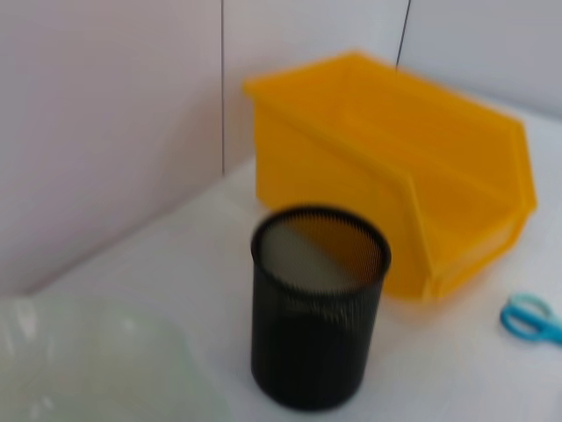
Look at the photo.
| pen holder (x, y) | (318,308) |
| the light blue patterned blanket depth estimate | Not visible. |
| camera range to point (355,404) | 347 mm. |
